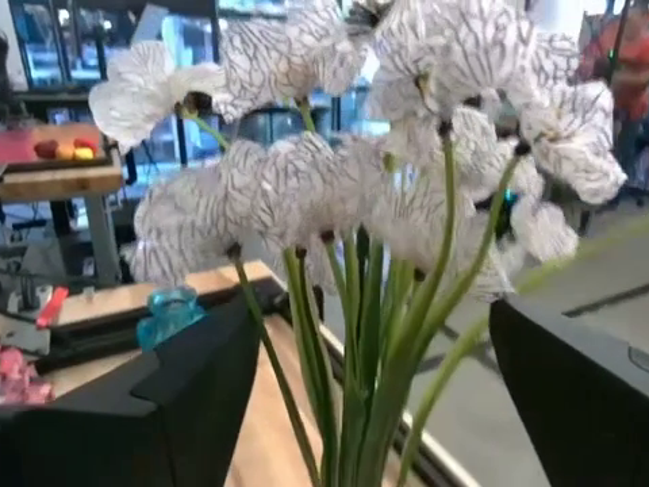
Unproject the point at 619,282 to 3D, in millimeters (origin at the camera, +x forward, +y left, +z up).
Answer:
(2556, -1789, -233)

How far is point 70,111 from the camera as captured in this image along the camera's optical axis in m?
2.45

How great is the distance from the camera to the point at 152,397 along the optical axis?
5.9 centimetres

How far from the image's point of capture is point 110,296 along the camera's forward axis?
0.66m

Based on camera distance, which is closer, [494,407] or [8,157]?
[8,157]

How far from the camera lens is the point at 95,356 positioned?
0.53 metres

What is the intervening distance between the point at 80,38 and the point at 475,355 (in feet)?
12.32

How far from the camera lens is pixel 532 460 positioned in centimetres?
139.1

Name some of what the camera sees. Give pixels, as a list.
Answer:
- green stems (368,337)

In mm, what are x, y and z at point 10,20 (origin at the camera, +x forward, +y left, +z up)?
(3391, 2382, 1689)

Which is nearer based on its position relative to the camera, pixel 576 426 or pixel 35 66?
pixel 576 426

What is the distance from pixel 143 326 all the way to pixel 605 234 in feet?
11.93

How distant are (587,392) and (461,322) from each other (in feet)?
7.23

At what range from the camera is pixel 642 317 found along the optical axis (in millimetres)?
2203

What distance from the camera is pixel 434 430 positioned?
4.973 ft

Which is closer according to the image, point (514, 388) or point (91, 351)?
point (514, 388)

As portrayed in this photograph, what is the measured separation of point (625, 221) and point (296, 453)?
3981mm

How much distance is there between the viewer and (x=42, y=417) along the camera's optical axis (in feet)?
0.12
